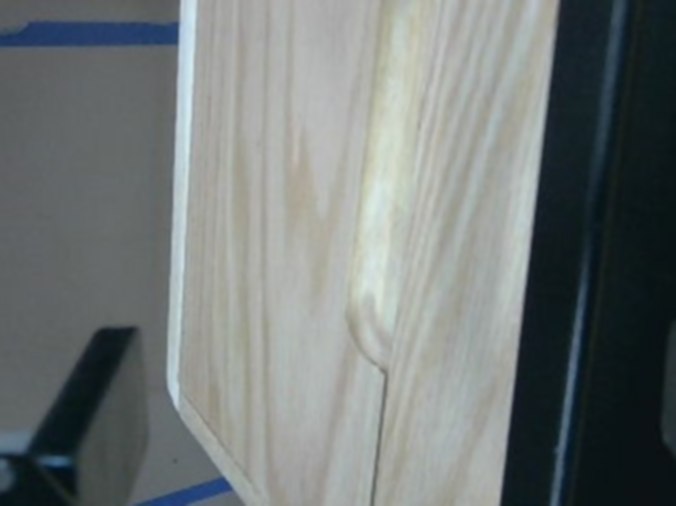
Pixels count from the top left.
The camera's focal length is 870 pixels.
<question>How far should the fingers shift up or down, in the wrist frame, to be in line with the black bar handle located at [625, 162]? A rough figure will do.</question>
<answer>up: 4 cm</answer>
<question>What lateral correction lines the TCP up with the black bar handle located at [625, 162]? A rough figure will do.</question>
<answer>right: 3 cm</answer>
